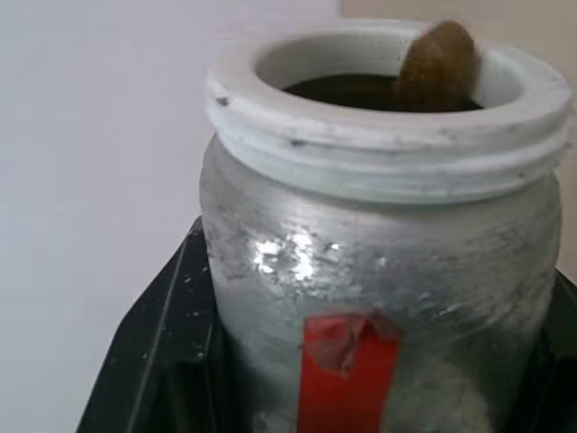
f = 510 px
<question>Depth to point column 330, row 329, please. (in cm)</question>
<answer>approximately 5.6 cm</answer>
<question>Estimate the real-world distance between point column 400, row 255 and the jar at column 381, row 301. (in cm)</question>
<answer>approximately 0.6 cm</answer>
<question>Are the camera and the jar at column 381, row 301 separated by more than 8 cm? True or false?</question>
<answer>false</answer>
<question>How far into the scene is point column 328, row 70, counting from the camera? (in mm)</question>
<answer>approximately 71 mm</answer>
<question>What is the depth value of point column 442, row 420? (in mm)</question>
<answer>approximately 62 mm</answer>
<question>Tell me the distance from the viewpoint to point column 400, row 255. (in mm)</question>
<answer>approximately 53 mm</answer>
